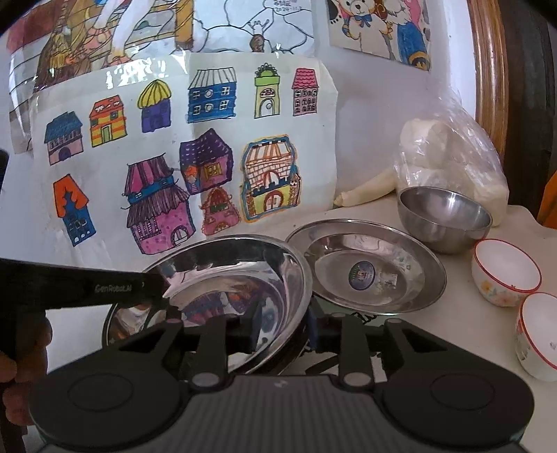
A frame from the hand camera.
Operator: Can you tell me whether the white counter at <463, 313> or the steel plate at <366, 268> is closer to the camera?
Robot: white counter
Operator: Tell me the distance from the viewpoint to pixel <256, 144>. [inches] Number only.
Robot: 11.3
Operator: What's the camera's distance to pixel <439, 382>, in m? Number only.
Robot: 0.045
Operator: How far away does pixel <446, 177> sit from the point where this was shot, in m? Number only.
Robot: 0.290
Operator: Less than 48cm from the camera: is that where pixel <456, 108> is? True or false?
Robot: true
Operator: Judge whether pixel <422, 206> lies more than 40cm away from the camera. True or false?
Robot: false
